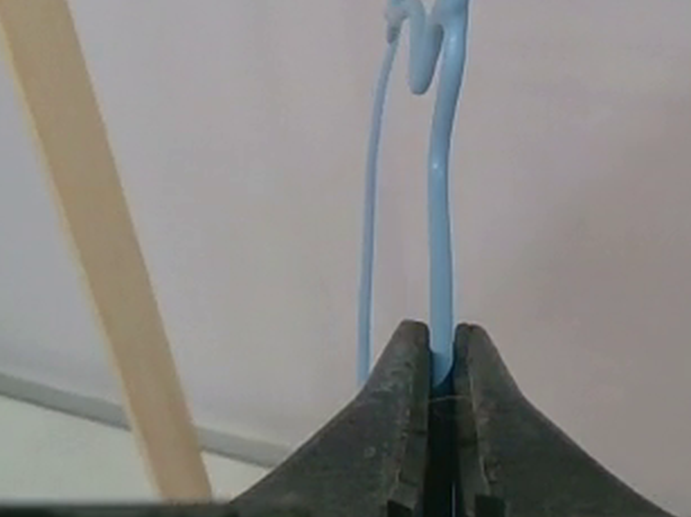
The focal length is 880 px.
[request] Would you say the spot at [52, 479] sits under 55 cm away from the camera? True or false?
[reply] false
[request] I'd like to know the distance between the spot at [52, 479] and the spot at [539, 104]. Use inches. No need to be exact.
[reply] The distance is about 21 in.
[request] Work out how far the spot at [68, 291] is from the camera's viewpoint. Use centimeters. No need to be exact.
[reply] 80 cm from the camera.
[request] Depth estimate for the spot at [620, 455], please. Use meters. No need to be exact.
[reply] That's 0.62 m.
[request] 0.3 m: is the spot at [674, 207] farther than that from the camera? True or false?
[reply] true
